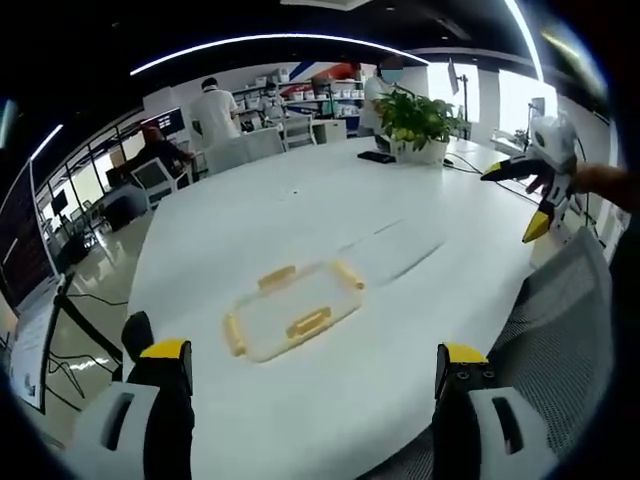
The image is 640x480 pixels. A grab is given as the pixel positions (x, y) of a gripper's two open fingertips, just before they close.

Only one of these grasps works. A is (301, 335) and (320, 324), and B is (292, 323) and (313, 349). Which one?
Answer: B

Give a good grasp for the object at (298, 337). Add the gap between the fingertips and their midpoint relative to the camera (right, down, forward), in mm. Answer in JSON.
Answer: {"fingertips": [[284, 345], [336, 314]], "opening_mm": 76, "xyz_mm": [-6, 100, 245]}

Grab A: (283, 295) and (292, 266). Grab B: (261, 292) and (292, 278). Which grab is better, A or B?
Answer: A

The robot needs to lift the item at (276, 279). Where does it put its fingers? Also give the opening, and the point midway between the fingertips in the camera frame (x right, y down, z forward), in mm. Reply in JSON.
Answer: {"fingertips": [[258, 297], [300, 272]], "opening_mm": 75, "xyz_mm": [-54, 55, 311]}

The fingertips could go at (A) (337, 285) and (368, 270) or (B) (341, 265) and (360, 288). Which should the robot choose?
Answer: A

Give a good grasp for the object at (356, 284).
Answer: [[342, 281], [361, 271]]

